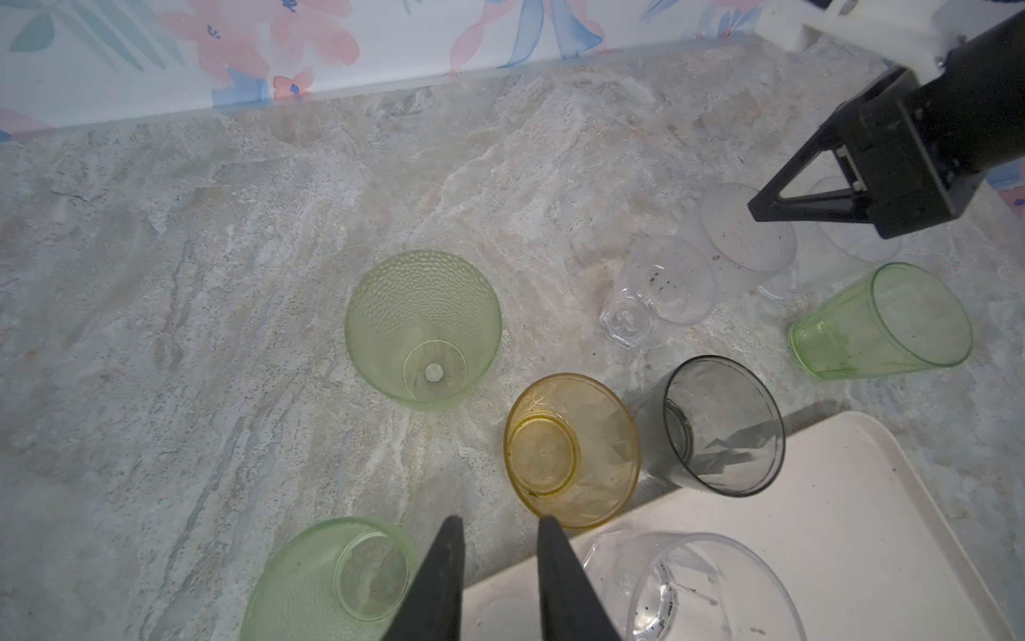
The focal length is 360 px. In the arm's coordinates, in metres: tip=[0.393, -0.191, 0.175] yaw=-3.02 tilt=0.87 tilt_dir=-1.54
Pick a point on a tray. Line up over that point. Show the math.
Tray: pixel (852, 535)
Going straight down, the gripper lands at: (476, 508)
Gap right in the picture ≈ 0.281 m
Gap up in the picture ≈ -0.021 m
Picture right, in the arm's axes = (cos(yaw), sin(yaw)) = (cos(-3.02), sin(-3.02)) = (-0.993, -0.121)
Picture up, in the arm's axes = (-sin(yaw), cos(yaw)) = (0.121, -0.993)
Move = gap right · picture right + gap up · picture up = 0.281 · (-0.993, -0.121) + (-0.021) · (0.121, -0.993) = (-0.282, -0.013) m
Target = tip + move = (0.393, -0.191) + (-0.282, -0.013) = (0.111, -0.204) m
Distance to move = √((-0.282)² + (-0.013)²) = 0.282 m
Lined up to begin with (within 0.02 m)? 0.282 ≥ 0.02, so no
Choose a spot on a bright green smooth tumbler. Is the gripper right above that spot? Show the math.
Bright green smooth tumbler: pixel (891, 303)
Going straight down, the gripper lands at: (476, 508)
Gap right in the picture ≈ 0.323 m
Gap up in the picture ≈ 0.134 m
Picture right, in the arm's axes = (cos(yaw), sin(yaw)) = (cos(-3.02), sin(-3.02)) = (-0.993, -0.121)
Picture up, in the arm's axes = (-sin(yaw), cos(yaw)) = (0.121, -0.993)
Move = gap right · picture right + gap up · picture up = 0.323 · (-0.993, -0.121) + 0.134 · (0.121, -0.993) = (-0.305, -0.172) m
Target = tip + move = (0.393, -0.191) + (-0.305, -0.172) = (0.088, -0.363) m
Distance to move = √((-0.305)² + (-0.172)²) = 0.350 m
Lined up (within 0.02 m)? 0.350 ≥ 0.02, so no
